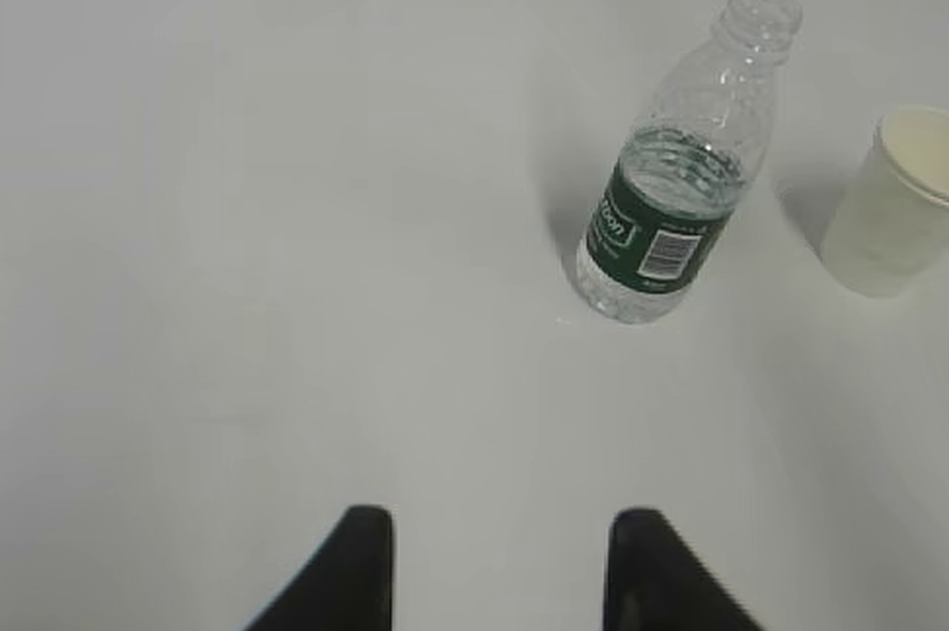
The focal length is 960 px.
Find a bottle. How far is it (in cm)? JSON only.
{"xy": [679, 189], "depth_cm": 40.2}
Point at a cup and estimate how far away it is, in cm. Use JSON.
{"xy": [920, 197], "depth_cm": 45.8}
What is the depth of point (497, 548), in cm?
37.7
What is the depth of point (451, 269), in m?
0.47
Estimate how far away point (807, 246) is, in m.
0.53
